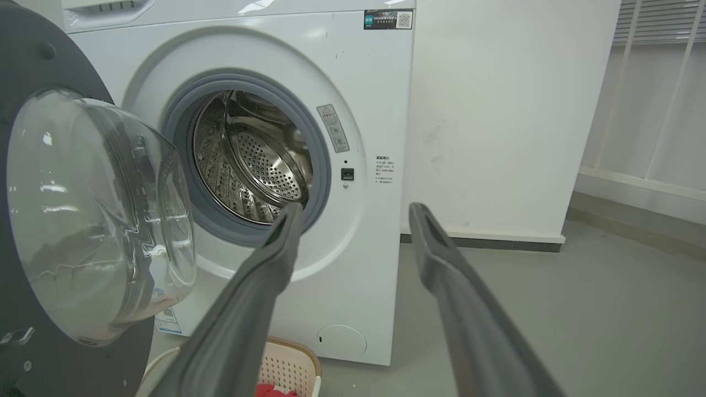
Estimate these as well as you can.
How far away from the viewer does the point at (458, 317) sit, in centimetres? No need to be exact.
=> 7 cm
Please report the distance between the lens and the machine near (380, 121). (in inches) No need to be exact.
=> 17 in
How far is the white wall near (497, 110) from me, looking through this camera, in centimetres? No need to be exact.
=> 94 cm
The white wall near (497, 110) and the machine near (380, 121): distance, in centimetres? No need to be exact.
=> 71 cm
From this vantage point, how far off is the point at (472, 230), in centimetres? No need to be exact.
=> 110 cm
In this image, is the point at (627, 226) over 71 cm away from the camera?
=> yes
